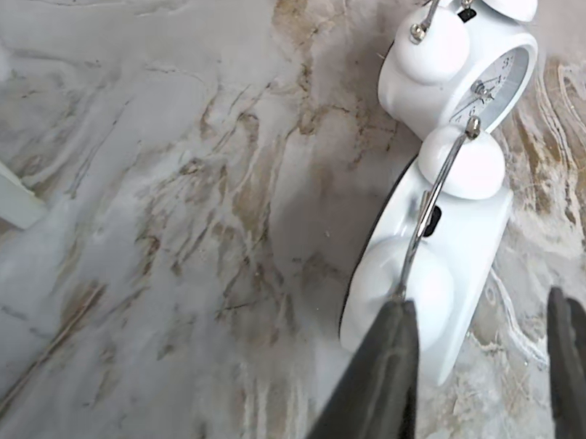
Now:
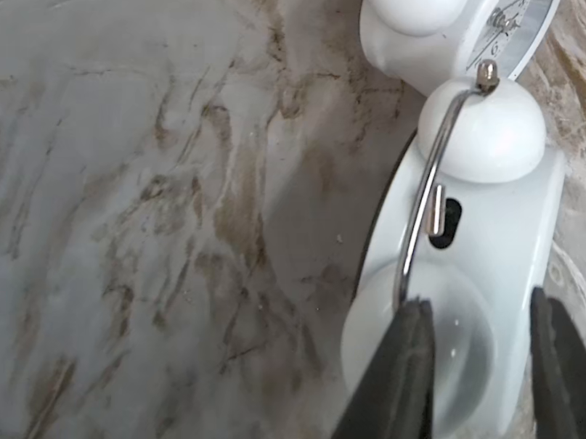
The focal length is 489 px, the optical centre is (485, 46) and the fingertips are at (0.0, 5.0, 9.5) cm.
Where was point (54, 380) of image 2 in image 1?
[85, 298]
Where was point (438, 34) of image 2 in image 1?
[439, 86]
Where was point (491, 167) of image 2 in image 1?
[467, 188]
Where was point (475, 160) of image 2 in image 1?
[458, 181]
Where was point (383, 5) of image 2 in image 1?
[406, 58]
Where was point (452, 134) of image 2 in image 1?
[455, 159]
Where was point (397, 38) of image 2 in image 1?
[408, 84]
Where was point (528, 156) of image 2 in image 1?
[493, 184]
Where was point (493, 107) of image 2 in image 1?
[476, 145]
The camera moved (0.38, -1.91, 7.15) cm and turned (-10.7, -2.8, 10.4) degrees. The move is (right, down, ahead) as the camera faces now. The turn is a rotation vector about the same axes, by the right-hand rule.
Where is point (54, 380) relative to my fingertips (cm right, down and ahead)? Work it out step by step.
In image 1: (85, 298)
Lens distortion: small
Without the rotation = (85, 298) rotated by (10.7, 2.8, -10.4) degrees = (191, 242)
Shift in y = 242 - 380 = -138 px
Pixels from centre = 242 - 46 = 196 px
Depth = (focal length × move down - pixels from centre × move ahead) / shift = (489 × (-1.91) - 196 × 7.15) / (-138) = (-933.99 - 1401.4) / (-138) = -2335.39 / (-138) = 16.9 cm
Right of the camera ≈ -15.0 cm
Down from the camera ≈ 10.8 cm
Offset = (right, down, depth) - fingertips = (-15.0, 10.8, 16.9) - (0.0, 5.0, 9.5) = (-15.0, 5.8, 7.4) cm
Between the fingers? no
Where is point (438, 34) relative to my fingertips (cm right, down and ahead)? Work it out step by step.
In image 1: (439, 86)
Lens distortion: small, but non-square pixels can throw off triangulation
Estimated depth ≈ 15.9 cm
Right of the camera = (x - centre x) × depth / focal length = (438 - 485) × 15.9 / 489 = -1.5 cm
Down from the camera = (y - centre y) × depth / focal length = (34 - 46) × 15.9 / 489 = -0.4 cm
Offset = (right, down, depth) - fingertips = (-1.5, -0.4, 15.9) - (0.0, 5.0, 9.5) = (-1.5, -5.4, 6.4) cm
Between the fingers? no
